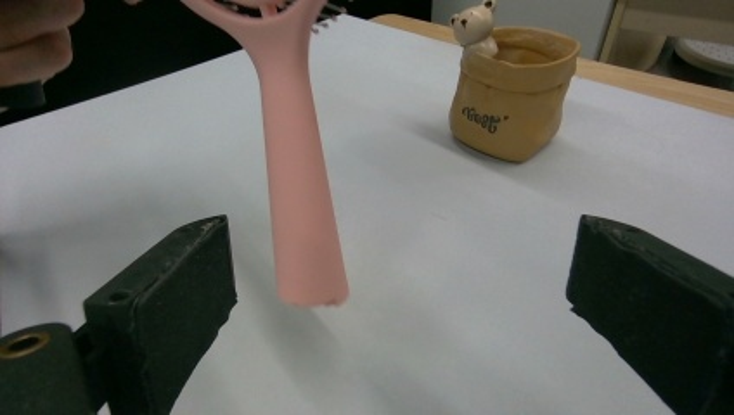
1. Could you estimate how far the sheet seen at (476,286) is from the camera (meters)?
0.209 meters.
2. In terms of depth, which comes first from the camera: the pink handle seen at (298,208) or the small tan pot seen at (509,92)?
The pink handle.
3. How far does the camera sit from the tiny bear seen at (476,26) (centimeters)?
24.9 centimeters.
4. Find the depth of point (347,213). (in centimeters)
26.6 centimeters.
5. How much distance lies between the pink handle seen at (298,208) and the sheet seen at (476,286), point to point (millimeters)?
118 millimeters.
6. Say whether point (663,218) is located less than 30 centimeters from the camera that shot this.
Yep.
